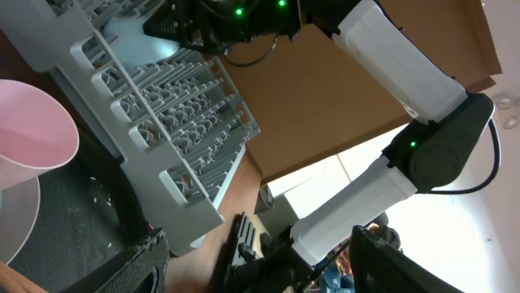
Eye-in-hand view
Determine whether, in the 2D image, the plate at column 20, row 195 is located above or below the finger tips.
Above

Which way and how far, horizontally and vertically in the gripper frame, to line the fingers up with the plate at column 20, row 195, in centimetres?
Left 23 centimetres / down 8 centimetres

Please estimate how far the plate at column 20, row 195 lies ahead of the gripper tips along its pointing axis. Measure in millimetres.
About 131 millimetres

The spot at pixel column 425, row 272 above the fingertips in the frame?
No

